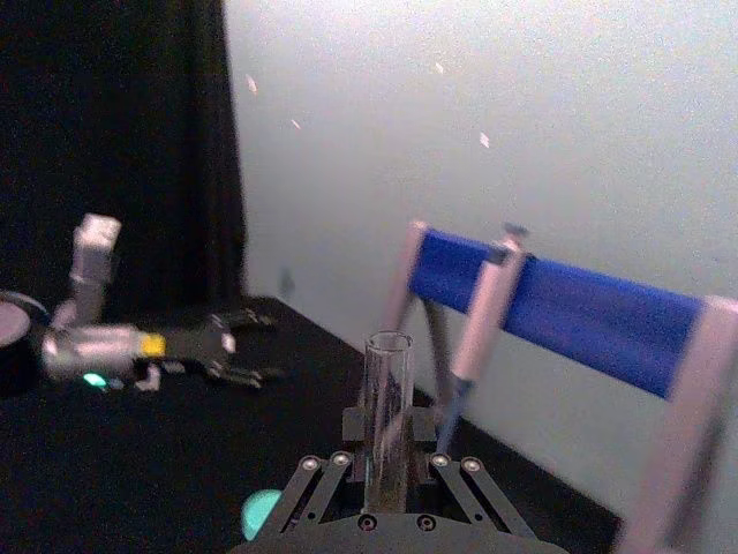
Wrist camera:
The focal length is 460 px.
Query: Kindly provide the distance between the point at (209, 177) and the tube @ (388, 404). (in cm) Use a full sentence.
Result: The vector from the point at (209, 177) to the tube @ (388, 404) has a length of 100.4 centimetres.
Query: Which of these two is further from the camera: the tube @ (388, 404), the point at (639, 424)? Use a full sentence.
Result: Between the tube @ (388, 404) and the point at (639, 424), the one lying at greater depth is the point at (639, 424).
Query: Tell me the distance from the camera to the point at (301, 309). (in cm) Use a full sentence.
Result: The point at (301, 309) is at a depth of 93.7 centimetres.
